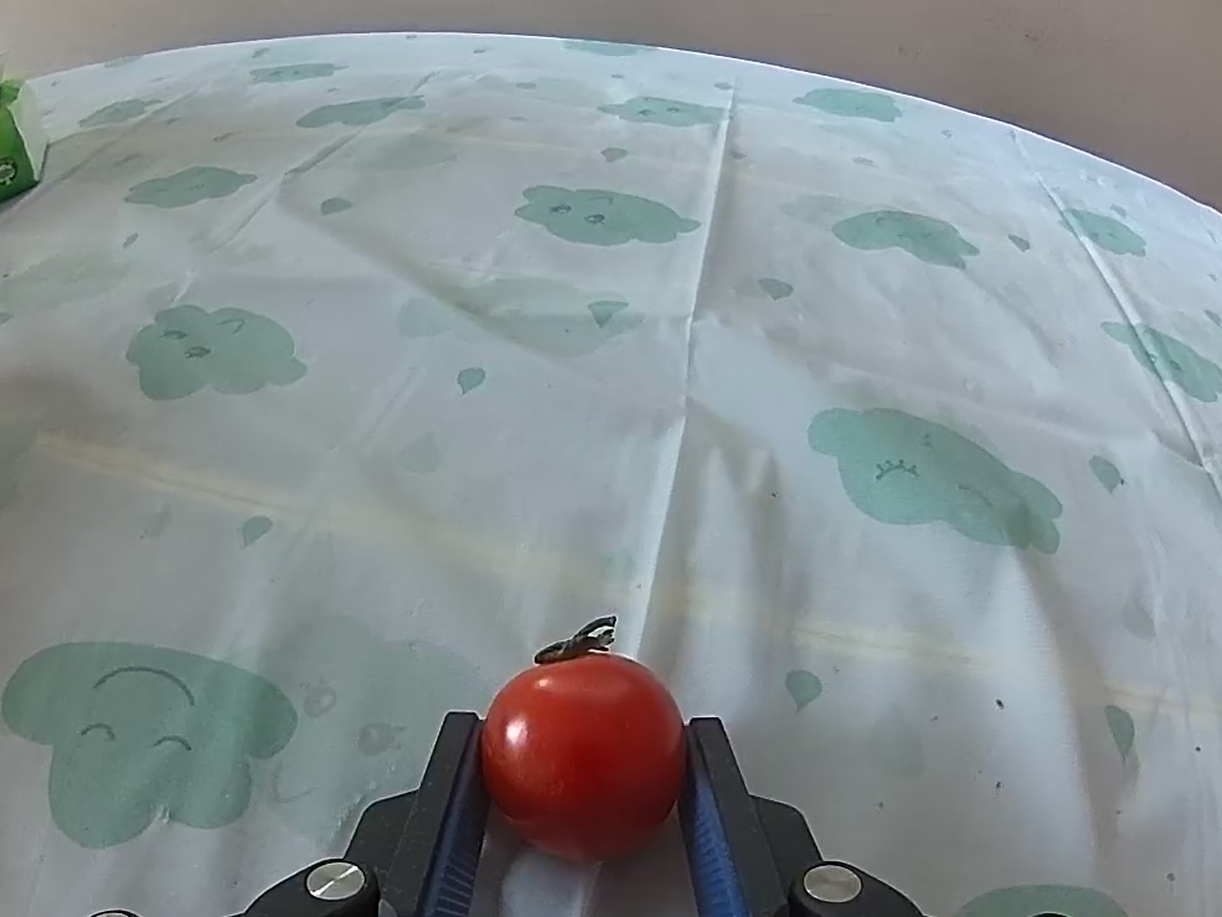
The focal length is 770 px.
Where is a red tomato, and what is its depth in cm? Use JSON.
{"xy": [586, 737], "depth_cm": 10.3}
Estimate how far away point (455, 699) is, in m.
0.135
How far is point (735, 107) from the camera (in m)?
0.351
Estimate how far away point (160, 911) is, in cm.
10.5
